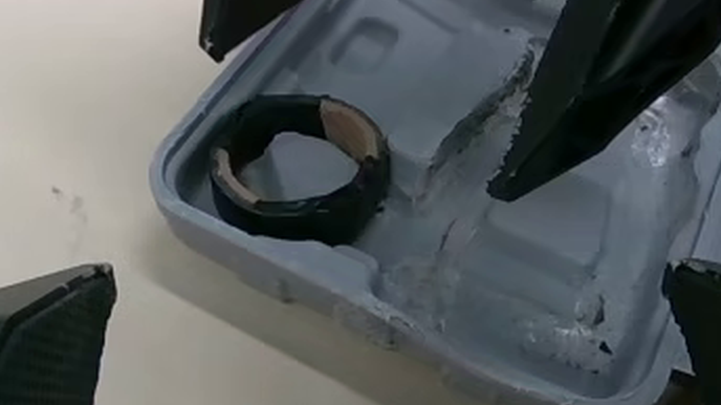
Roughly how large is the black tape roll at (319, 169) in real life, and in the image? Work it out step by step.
Actual size ≈ 4.3 cm
Endpoints: (210, 156), (389, 178)
Apparent size = √((389 − 210)² + (178 − 156)²) = 180 px
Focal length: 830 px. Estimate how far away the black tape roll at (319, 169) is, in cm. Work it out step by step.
Depth = focal length × actual size ÷ apparent size = 830 × 4.3 ÷ 180 = 19.8 cm
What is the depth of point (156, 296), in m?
0.21
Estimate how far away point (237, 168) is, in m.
0.20
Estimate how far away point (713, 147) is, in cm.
20.2
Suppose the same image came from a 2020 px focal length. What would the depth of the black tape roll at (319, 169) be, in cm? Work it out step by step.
Depth = focal length × actual size ÷ apparent size = 2020 × 4.3 ÷ 180 = 48.3 cm
